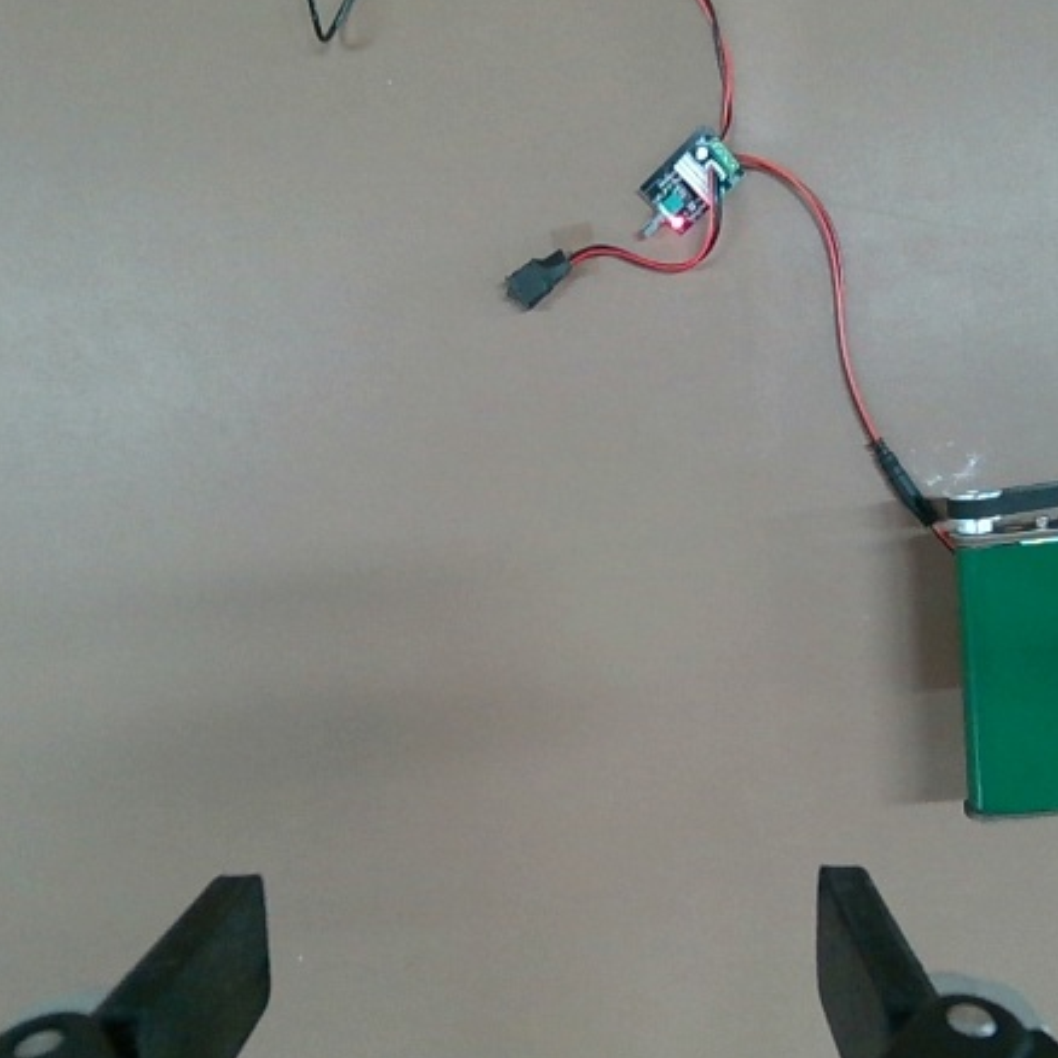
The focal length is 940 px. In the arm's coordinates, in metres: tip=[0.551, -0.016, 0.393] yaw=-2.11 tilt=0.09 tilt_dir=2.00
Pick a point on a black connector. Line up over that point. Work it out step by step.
Black connector: at (537, 276)
Going straight down, the gripper lands at: (624, 533)
Offset right in the picture ≈ -0.046 m
Offset up in the picture ≈ 0.149 m
Picture right, in the arm's axes = (cos(yaw), sin(yaw)) = (cos(-2.11), sin(-2.11)) = (-0.513, -0.858)
Picture up, in the arm's axes = (-sin(yaw), cos(yaw)) = (0.858, -0.513)
Move = offset right · picture right + offset up · picture up = -0.046 · (-0.513, -0.858) + 0.149 · (0.858, -0.513) = (0.151, -0.037) m
Target = tip + move = (0.551, -0.016) + (0.151, -0.037) = (0.702, -0.053) m
Length of the move = √(0.151² + (-0.037)²) = 0.155 m
Lined up before the move (within 0.02 m)? 0.155 ≥ 0.02, so no
